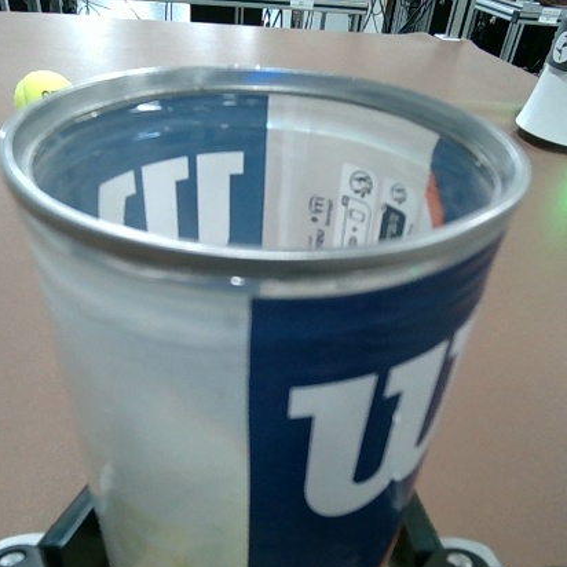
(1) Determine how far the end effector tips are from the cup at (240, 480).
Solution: 3.3 inches.
